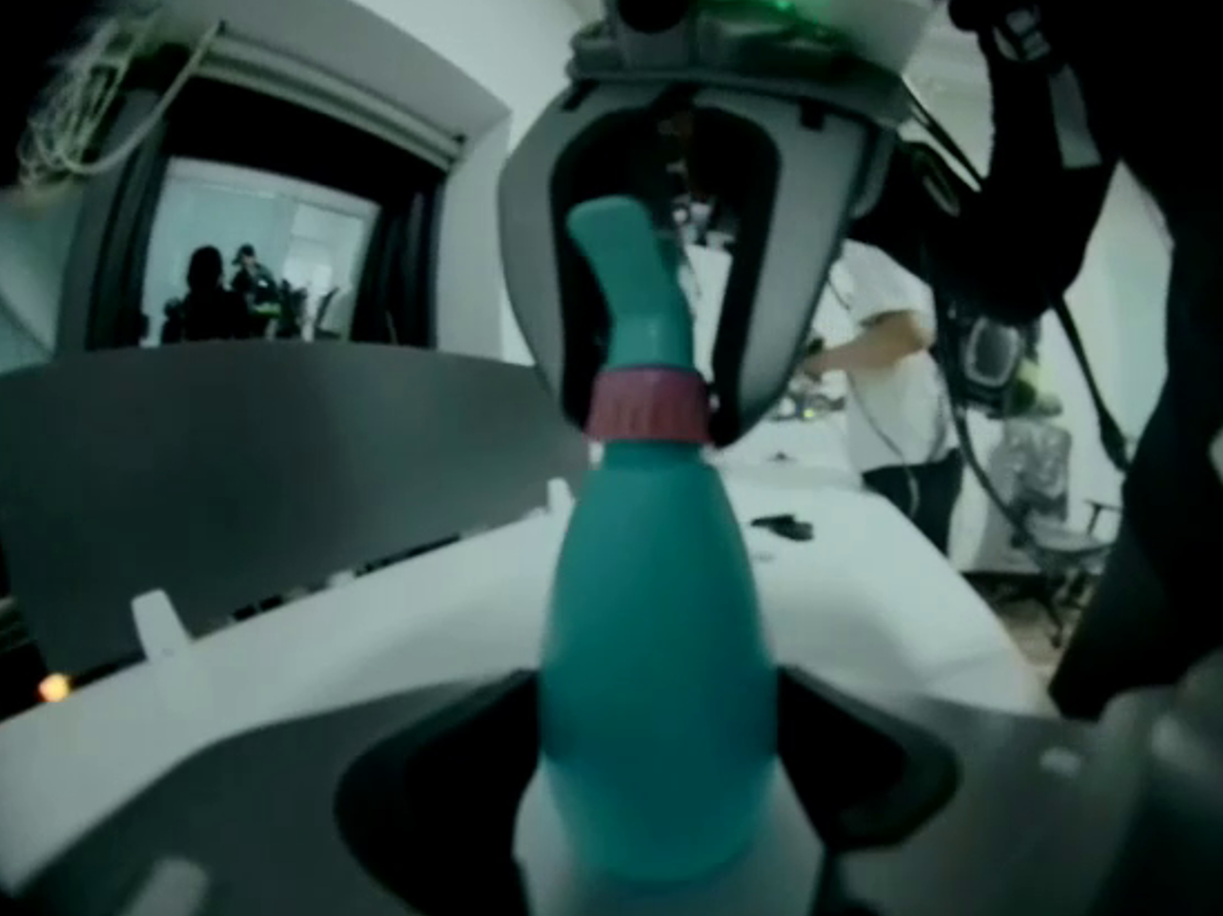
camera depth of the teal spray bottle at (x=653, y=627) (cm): 6
